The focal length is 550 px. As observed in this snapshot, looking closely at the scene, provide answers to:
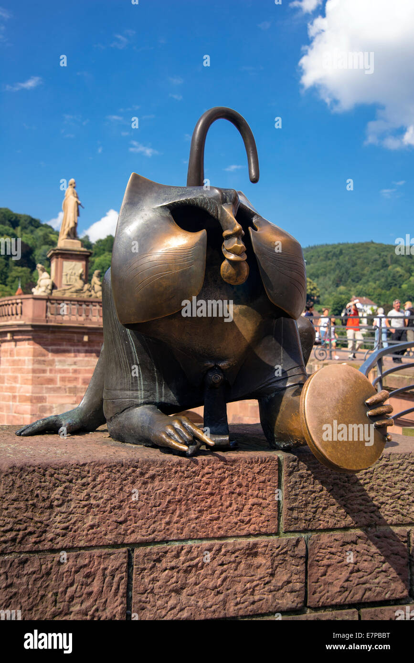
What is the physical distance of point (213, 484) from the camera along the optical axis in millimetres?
1983

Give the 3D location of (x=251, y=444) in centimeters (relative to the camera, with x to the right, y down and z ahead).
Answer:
(19, 49, 239)

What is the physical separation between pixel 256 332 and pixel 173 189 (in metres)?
0.63

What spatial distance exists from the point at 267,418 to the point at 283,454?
17 cm

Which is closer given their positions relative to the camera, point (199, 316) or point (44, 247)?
point (199, 316)

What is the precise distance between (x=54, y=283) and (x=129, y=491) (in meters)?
22.3

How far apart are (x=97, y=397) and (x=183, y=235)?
1.03m

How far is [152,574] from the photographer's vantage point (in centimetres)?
192

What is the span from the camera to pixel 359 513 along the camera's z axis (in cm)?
221

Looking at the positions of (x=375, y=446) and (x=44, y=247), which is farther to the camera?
(x=44, y=247)

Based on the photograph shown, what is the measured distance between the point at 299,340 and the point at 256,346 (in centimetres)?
25

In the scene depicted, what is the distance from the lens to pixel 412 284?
238 ft

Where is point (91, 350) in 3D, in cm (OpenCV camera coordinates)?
(-390, 64, 1880)

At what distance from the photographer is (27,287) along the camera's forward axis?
5297 centimetres

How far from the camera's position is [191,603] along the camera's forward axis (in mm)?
1942

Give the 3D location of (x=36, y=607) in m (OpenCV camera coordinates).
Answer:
(-0.55, 0.90, 1.80)

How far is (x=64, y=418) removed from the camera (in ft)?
8.57

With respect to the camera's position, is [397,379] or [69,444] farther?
[397,379]

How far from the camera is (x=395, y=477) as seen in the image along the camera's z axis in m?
2.29

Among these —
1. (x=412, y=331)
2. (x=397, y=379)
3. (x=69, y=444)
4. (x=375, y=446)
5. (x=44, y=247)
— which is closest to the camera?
(x=375, y=446)

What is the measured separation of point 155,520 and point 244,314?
0.82m

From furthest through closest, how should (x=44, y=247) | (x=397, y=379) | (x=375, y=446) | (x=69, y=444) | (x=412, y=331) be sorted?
(x=44, y=247), (x=412, y=331), (x=397, y=379), (x=69, y=444), (x=375, y=446)

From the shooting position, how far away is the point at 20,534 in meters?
1.79
